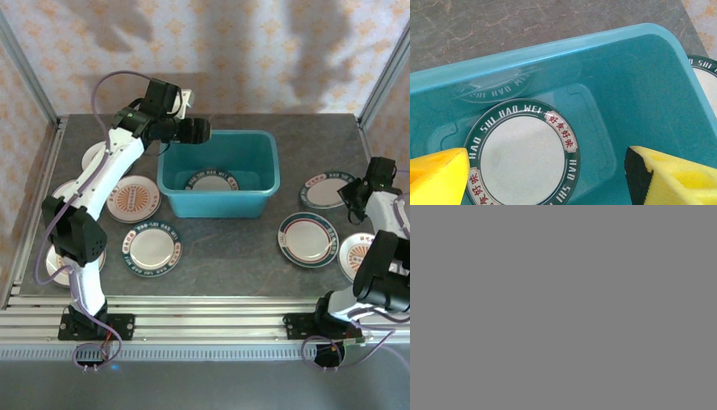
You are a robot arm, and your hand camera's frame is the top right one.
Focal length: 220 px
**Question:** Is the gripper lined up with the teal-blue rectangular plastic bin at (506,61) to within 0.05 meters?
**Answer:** yes

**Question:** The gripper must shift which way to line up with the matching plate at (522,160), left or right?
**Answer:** left

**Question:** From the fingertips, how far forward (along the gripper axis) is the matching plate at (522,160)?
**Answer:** 16.8 centimeters

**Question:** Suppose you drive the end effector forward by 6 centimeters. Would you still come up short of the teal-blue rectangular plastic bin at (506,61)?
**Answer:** yes

